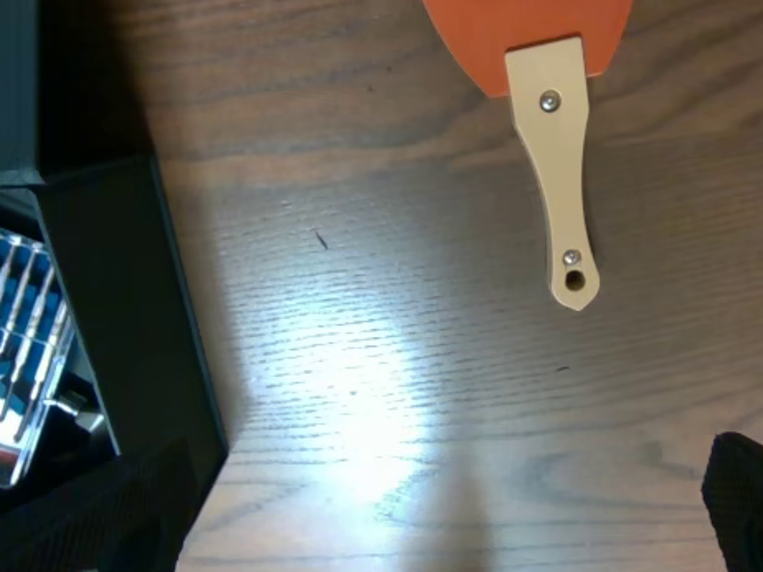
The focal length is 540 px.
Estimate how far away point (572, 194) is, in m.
0.253
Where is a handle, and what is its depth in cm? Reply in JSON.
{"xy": [544, 66], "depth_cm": 23.2}
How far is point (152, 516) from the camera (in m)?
0.083
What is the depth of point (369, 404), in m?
0.311
